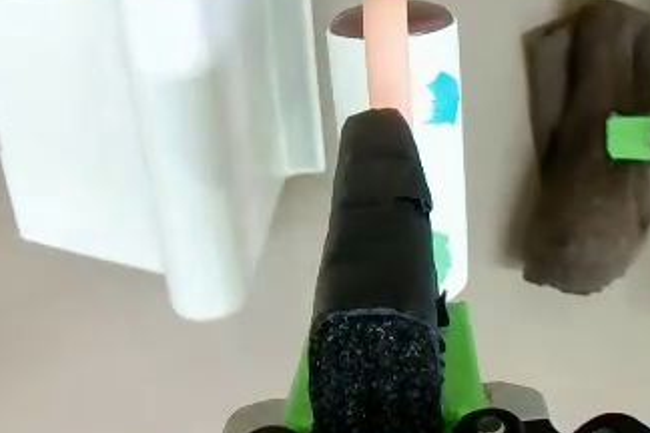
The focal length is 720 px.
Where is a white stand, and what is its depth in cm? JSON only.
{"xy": [155, 111], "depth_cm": 20.3}
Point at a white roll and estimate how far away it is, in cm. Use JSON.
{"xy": [436, 41], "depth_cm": 21.1}
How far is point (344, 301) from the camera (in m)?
0.11
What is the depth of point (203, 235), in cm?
22.0
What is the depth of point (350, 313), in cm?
10.5
